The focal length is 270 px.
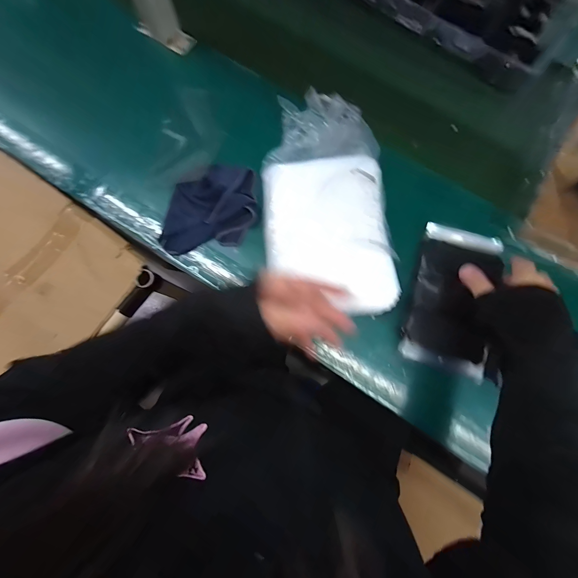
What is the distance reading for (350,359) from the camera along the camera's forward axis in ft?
1.240

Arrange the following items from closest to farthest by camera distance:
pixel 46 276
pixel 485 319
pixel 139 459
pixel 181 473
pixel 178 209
pixel 139 459 < pixel 181 473 < pixel 485 319 < pixel 178 209 < pixel 46 276

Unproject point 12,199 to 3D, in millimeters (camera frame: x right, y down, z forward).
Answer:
(-513, -166, 502)

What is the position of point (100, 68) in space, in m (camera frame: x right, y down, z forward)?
(-0.532, -0.620, 0.763)

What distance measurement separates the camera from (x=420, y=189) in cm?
52.8

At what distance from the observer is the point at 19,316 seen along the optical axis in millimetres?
438

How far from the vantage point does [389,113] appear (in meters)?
0.520

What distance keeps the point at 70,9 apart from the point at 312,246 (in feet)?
2.731

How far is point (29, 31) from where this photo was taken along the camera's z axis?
0.608 m

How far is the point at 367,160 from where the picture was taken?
15.46 inches

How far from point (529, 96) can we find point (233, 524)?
69.4cm

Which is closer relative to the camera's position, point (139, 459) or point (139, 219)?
point (139, 459)

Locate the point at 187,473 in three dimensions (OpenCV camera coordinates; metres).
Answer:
(-0.070, 0.128, 0.187)

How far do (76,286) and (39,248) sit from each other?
8.8 centimetres

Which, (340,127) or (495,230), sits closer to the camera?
(340,127)

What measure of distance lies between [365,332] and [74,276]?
0.486m

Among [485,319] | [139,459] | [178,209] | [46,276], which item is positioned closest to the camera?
[139,459]

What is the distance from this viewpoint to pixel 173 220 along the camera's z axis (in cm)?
40.5

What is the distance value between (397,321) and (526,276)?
149 mm

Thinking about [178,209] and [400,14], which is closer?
[178,209]

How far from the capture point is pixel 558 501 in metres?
0.227

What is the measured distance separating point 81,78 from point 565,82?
112.2 cm

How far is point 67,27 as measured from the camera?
64.1cm
